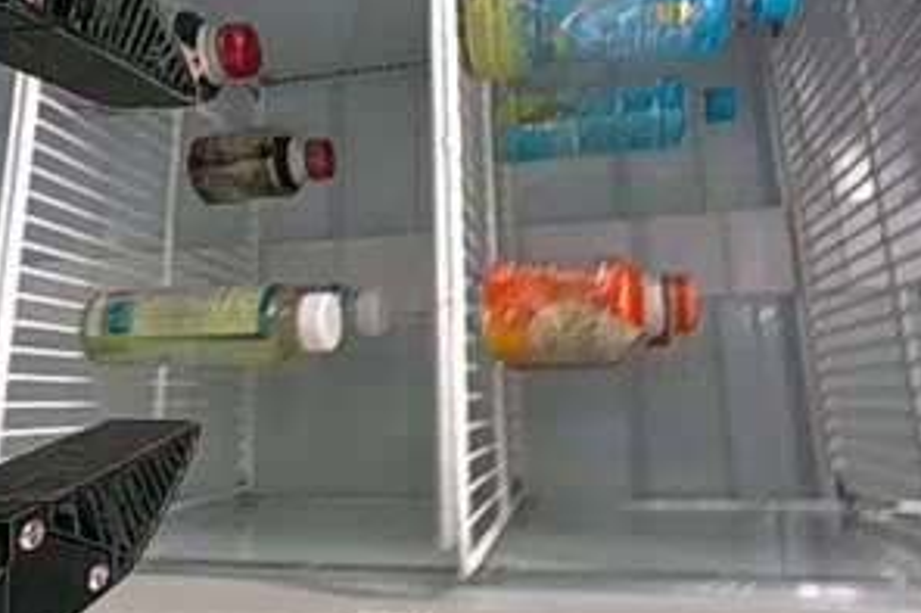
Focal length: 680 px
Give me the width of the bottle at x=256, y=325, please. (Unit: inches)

approx. 1.9 in

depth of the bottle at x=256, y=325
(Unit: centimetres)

approx. 44.9 cm

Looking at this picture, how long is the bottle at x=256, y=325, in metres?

approx. 0.186 m

